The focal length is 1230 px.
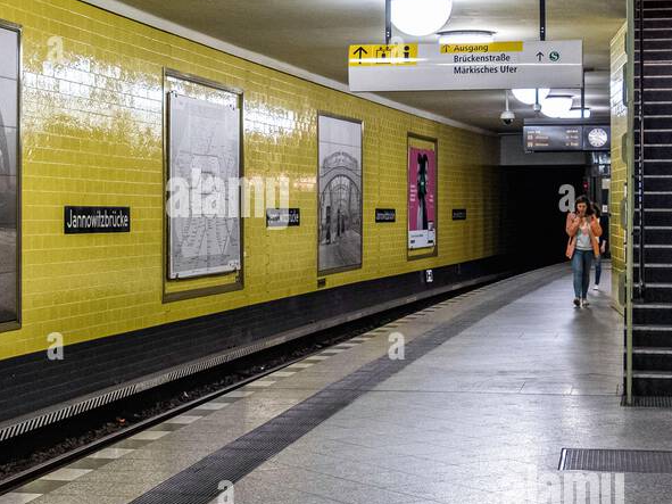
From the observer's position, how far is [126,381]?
1007 cm

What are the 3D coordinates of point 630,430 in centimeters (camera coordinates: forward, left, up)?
(771, -179, -109)

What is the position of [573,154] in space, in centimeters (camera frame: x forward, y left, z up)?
(2881, -541, 224)

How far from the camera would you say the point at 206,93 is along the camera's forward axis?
478 inches

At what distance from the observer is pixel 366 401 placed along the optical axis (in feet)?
29.7

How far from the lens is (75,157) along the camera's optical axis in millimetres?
9129

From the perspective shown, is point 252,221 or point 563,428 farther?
point 252,221

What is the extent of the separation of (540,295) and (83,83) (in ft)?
38.4

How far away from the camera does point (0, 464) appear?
7945 millimetres

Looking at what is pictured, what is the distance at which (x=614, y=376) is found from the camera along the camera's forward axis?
10166 millimetres

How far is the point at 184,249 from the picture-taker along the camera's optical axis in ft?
37.7

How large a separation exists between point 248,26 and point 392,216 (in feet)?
28.4

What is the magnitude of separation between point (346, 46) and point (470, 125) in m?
13.5

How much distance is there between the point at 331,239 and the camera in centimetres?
1646

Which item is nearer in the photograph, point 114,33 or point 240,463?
point 240,463

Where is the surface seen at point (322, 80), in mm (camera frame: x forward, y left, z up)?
(16008, 184, 2225)

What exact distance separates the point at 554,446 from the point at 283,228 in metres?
7.69

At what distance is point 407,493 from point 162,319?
5.26 m

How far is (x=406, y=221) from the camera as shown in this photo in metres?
20.8

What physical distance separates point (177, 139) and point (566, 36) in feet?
14.0

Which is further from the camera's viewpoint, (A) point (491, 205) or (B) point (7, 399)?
(A) point (491, 205)

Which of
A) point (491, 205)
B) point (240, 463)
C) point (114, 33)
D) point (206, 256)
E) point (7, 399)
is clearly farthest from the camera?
point (491, 205)

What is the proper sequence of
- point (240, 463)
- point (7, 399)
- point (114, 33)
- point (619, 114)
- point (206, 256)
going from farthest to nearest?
point (619, 114), point (206, 256), point (114, 33), point (7, 399), point (240, 463)
